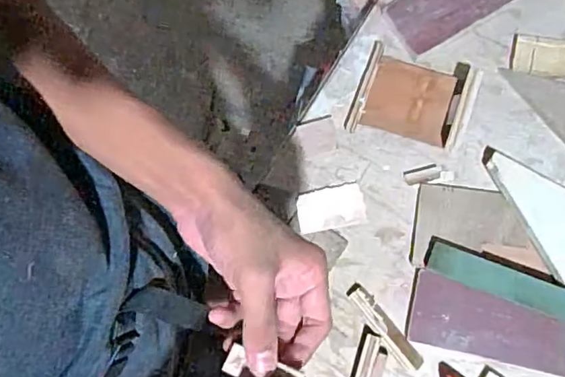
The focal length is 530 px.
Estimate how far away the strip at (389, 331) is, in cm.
66.3
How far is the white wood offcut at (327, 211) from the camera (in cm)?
70.9
